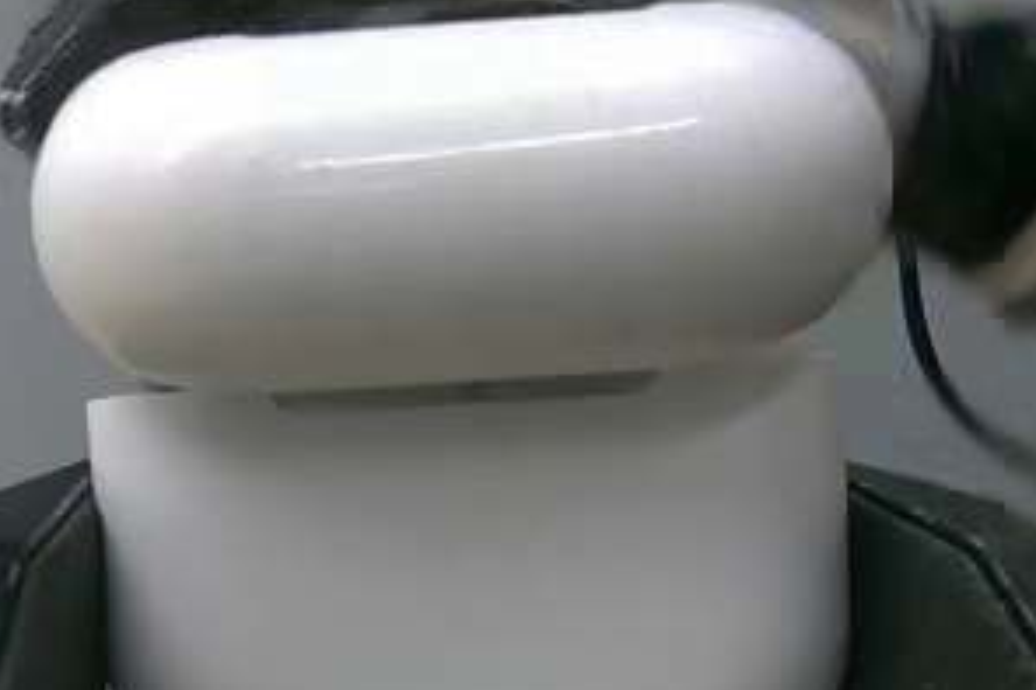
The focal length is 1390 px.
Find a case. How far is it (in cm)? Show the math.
Position in the image: (474, 611)
Edges: (110, 623), (844, 573)
Span in pixels = √((844 − 110)² + (623 − 573)²) = 736 px
Physical span ≈ 4.8 cm
Depth = focal length × physical span / span in pixels = 1390 × 4.8 / 736 = 9.1 cm
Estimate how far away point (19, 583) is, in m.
0.079
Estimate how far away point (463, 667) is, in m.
0.090
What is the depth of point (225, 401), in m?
0.089
